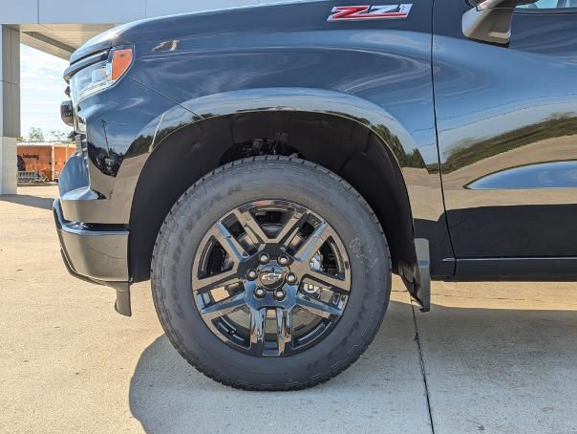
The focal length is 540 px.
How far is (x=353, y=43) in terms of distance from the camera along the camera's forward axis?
2223 millimetres

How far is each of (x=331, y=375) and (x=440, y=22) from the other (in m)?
1.54

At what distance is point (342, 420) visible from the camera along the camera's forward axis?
210cm

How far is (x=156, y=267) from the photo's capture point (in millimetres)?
2253

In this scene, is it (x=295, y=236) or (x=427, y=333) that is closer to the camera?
(x=295, y=236)

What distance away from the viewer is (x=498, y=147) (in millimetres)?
2157

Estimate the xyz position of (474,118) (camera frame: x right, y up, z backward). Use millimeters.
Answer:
(741, 394, -2159)

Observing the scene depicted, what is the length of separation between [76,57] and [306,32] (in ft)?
3.65

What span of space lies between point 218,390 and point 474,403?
1.08m

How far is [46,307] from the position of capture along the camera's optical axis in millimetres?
3617

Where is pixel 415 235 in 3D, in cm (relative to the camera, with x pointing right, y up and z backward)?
(52, -8, -225)

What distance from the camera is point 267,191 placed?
2.25 metres

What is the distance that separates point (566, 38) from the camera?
7.19 ft

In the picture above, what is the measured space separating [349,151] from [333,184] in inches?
11.7

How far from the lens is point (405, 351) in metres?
2.82

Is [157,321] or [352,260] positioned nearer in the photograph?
[352,260]

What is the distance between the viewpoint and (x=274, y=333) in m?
2.46

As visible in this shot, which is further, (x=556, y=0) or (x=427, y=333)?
(x=427, y=333)

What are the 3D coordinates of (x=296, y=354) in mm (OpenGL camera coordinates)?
(34, -576, -2285)

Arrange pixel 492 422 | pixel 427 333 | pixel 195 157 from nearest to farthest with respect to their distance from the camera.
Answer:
pixel 492 422, pixel 195 157, pixel 427 333

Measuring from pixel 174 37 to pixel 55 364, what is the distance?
166 centimetres

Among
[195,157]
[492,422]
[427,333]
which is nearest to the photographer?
[492,422]

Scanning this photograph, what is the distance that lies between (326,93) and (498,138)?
706mm
